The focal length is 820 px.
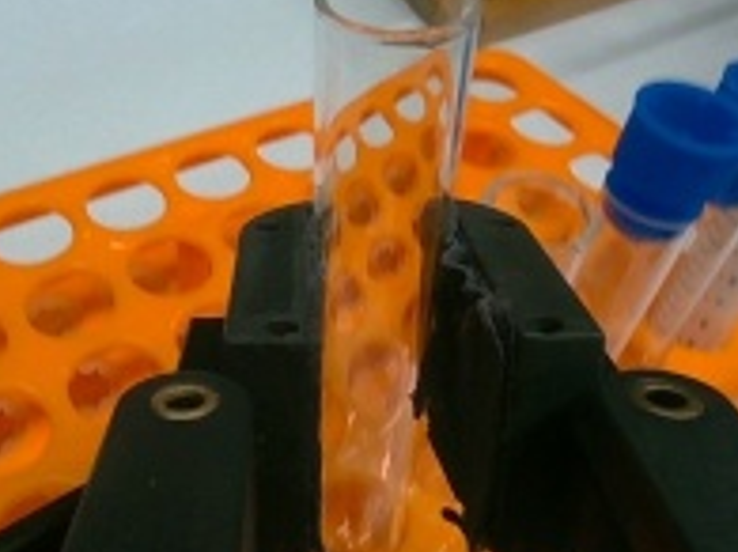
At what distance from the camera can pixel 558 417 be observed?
0.080m

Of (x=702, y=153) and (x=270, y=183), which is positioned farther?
(x=270, y=183)

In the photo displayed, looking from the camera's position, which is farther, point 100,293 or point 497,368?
point 100,293

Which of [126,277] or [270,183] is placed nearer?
[126,277]

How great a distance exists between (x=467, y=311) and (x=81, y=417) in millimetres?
89

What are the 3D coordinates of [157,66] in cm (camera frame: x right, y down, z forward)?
(-8.2, -8.1, 31.0)

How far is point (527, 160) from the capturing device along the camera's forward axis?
217 millimetres

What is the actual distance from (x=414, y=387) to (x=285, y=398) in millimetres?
19

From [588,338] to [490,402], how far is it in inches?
0.44

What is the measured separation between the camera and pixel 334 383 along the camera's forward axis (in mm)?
92

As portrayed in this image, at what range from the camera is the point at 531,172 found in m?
0.214

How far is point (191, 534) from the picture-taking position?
5.8 cm

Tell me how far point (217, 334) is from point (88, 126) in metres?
0.217

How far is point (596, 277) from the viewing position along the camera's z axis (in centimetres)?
13.2

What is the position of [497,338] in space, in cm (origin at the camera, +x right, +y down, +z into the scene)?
(1.2, 0.6, 8.0)

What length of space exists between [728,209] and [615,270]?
25 mm

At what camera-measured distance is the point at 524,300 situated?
8.3 cm

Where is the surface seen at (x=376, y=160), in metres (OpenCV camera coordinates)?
(0.001, -0.011, 0.079)

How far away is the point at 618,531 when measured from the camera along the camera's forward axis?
0.073 metres

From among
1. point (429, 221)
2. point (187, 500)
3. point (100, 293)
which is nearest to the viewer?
point (187, 500)

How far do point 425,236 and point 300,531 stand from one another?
0.109ft

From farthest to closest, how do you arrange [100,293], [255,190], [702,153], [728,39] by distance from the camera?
1. [728,39]
2. [255,190]
3. [100,293]
4. [702,153]

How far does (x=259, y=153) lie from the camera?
0.721 ft
